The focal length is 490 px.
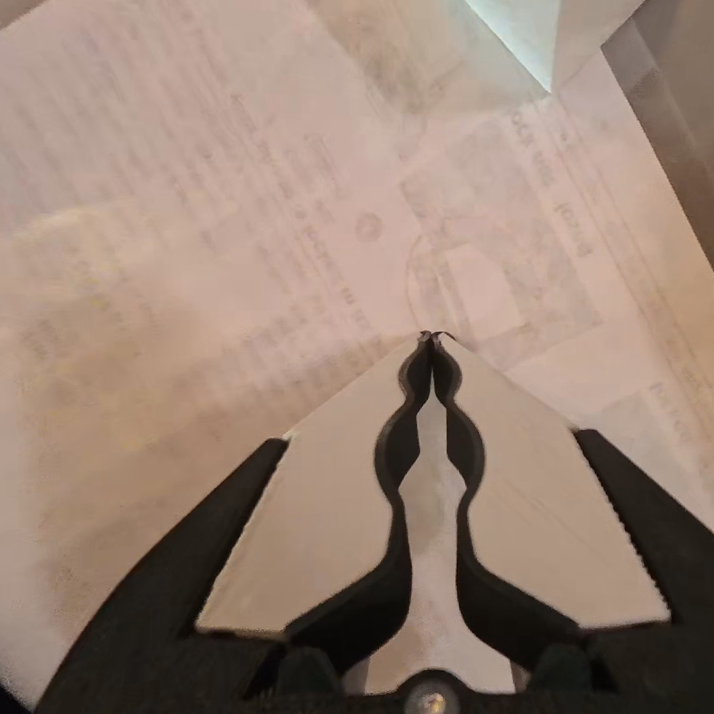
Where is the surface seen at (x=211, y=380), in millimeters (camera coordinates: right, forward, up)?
(-47, 177, -9)

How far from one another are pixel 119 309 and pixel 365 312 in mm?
86

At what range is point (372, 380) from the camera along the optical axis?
11.4 cm

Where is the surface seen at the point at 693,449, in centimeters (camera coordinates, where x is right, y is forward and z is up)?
(9.8, 12.8, -2.7)

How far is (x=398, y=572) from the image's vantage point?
69 mm

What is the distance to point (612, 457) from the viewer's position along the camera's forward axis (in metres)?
0.084

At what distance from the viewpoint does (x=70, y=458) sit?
0.191 metres

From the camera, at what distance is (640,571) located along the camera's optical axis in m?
0.063

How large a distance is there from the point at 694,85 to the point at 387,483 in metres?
0.129

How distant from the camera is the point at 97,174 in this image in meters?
0.184

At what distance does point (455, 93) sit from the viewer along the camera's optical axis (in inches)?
5.60

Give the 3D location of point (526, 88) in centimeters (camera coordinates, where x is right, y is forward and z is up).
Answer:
(4.8, 13.6, 7.3)

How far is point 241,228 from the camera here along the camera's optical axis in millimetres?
169

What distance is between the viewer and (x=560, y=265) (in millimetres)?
136
